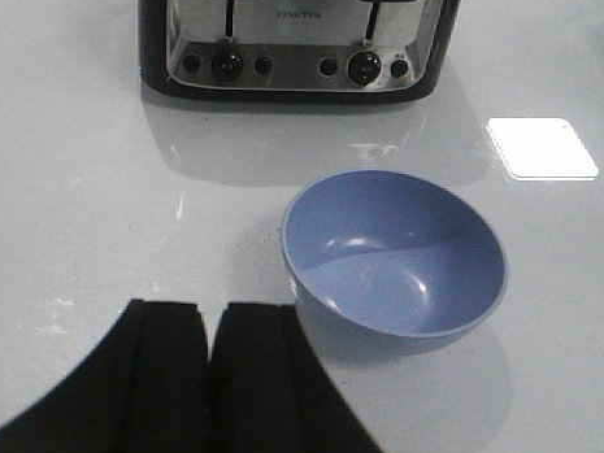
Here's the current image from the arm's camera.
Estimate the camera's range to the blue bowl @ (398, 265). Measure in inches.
Approximately 17.3 inches.
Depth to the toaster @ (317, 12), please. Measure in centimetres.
Its depth is about 50.7 centimetres.
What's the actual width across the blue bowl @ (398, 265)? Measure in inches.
I'd say 5.2 inches.
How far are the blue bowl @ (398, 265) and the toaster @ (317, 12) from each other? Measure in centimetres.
It's about 21.0 centimetres.
